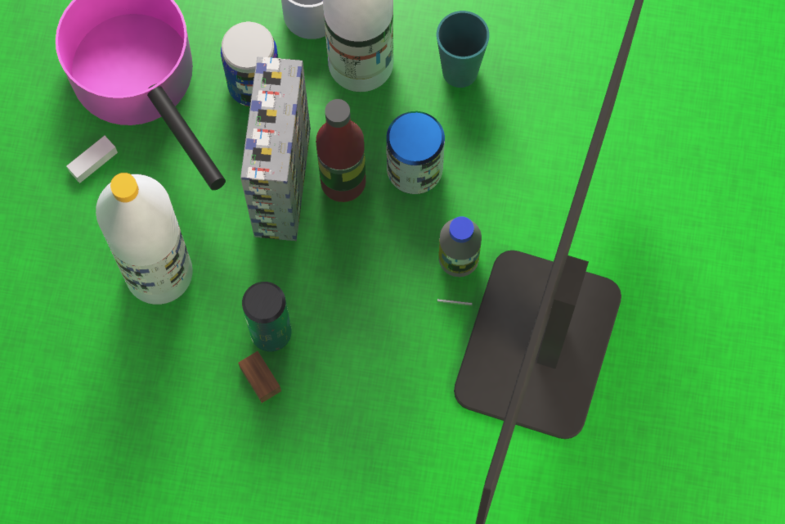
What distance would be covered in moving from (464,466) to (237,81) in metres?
0.57

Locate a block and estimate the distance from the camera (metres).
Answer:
[91, 159], 2.348 metres

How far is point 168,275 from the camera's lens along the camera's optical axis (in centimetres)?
222.0

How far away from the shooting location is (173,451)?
88.34 inches

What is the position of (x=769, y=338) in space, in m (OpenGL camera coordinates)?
(0.481, -0.098, -2.288)

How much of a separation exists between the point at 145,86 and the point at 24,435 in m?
0.49

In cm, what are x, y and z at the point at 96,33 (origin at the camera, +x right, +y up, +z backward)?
(-40.0, 30.9, -242.4)

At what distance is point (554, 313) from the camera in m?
2.06

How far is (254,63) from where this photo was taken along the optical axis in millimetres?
2282

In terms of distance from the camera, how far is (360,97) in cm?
239.7

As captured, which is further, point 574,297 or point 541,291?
point 541,291

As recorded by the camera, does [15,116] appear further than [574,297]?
Yes

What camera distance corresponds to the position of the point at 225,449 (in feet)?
7.36

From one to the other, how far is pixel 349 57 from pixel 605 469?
0.61m

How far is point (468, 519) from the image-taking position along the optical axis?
2215 millimetres

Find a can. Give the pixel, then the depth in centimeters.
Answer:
(266,316), 216.0 centimeters

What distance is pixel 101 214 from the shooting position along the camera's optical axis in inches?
81.96

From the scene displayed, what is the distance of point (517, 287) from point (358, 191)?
0.24 m
